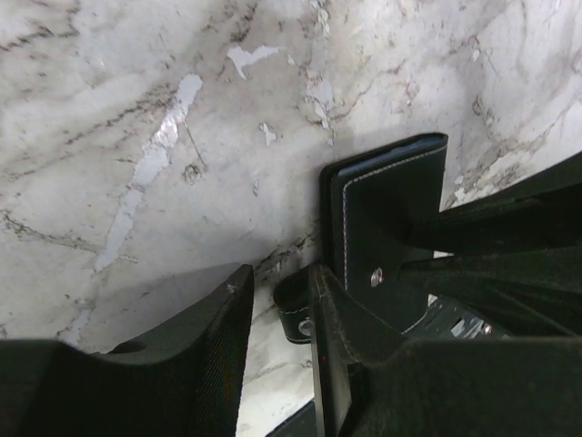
<question>Say the depth of the point at (188, 84).
A: 39 centimeters B: 11 centimeters C: 21 centimeters</question>
<answer>B</answer>
<question>Say the depth of the point at (184, 324).
A: 13 centimeters B: 9 centimeters</question>
<answer>B</answer>
<question>Say the depth of the point at (105, 40).
A: 10 centimeters B: 20 centimeters</question>
<answer>A</answer>
<question>Say the depth of the point at (142, 330).
A: 8 centimeters B: 5 centimeters C: 21 centimeters D: 13 centimeters</question>
<answer>D</answer>
<question>Say the depth of the point at (410, 418). No need to be exact.</question>
<answer>3 centimeters</answer>
